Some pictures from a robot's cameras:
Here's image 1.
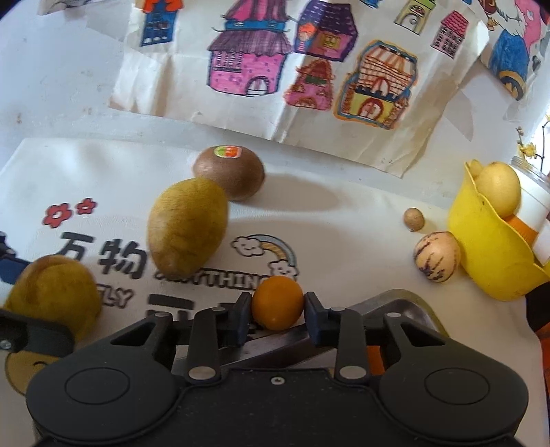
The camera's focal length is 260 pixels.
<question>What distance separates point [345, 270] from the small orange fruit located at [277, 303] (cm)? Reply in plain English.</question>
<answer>~10.5cm</answer>
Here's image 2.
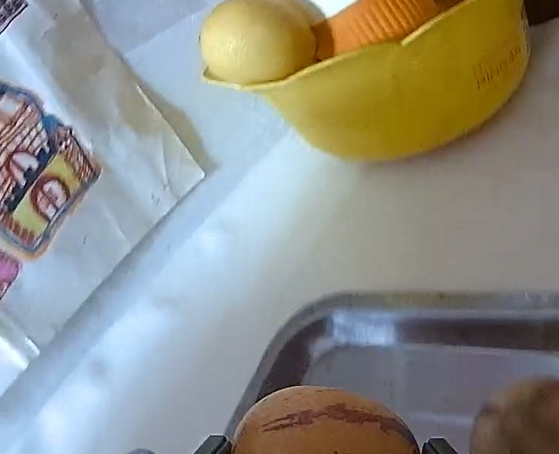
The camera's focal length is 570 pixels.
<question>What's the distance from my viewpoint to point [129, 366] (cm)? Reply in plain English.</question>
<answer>Point [129, 366] sits about 36.5cm away.</answer>
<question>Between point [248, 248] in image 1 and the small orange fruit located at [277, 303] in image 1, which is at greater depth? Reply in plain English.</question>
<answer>Farther: point [248, 248] in image 1</answer>
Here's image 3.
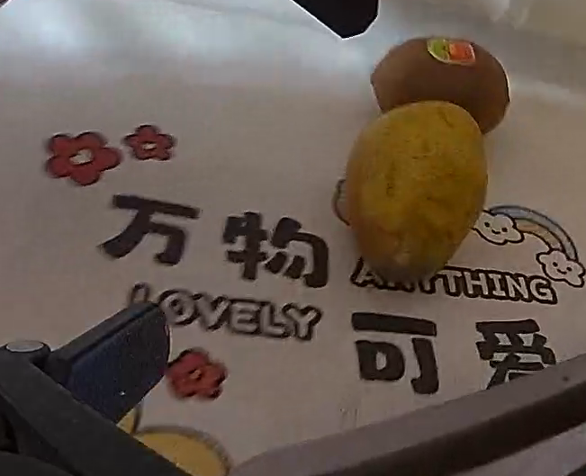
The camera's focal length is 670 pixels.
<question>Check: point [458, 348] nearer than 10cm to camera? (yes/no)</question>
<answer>No.</answer>
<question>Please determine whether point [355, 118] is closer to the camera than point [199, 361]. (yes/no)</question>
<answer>No.</answer>
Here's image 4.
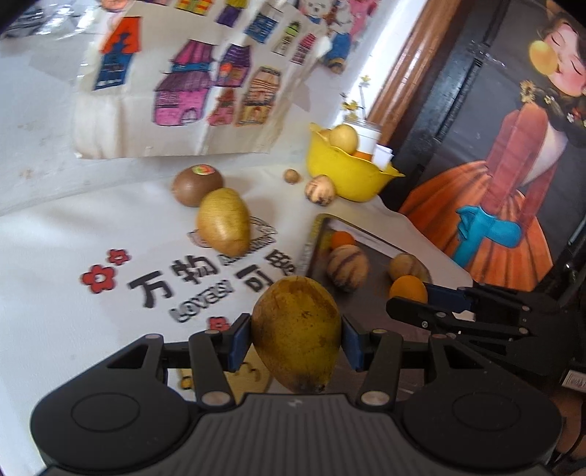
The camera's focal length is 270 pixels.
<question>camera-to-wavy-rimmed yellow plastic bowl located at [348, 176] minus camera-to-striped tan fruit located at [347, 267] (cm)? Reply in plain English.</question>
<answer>About 19.6cm.</answer>
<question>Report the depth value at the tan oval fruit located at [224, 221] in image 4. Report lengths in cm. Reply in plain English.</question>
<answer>The tan oval fruit located at [224, 221] in image 4 sits about 24.1cm away.</answer>
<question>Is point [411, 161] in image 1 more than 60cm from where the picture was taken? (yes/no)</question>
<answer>No.</answer>
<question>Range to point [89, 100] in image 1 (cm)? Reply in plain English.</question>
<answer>Around 21.3cm.</answer>
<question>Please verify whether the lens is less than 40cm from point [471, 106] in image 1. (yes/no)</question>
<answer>Yes.</answer>
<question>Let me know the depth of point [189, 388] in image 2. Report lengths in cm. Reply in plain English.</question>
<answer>Approximately 31.8cm.</answer>
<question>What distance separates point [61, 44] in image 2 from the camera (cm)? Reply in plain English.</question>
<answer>I'd say 35.2cm.</answer>
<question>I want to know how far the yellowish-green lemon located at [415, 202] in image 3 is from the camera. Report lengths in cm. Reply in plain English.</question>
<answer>That's 23.0cm.</answer>
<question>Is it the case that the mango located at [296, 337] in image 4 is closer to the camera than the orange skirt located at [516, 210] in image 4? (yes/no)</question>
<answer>Yes.</answer>
